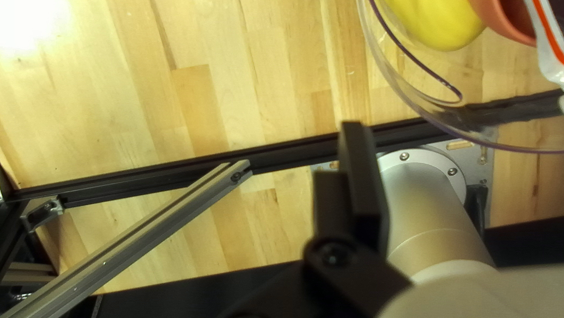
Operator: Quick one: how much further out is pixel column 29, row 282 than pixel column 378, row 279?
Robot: 47.9 cm
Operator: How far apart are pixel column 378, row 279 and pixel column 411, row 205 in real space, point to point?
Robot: 39.8 cm
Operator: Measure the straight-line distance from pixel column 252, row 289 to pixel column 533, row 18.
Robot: 71.2 cm
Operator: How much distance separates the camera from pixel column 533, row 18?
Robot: 28.1 cm
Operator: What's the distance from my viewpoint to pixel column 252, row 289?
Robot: 91.3 cm
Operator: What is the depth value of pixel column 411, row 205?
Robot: 48.2 cm
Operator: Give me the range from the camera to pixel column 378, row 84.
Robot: 53.0 cm
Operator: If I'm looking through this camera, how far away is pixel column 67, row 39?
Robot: 48.8 cm
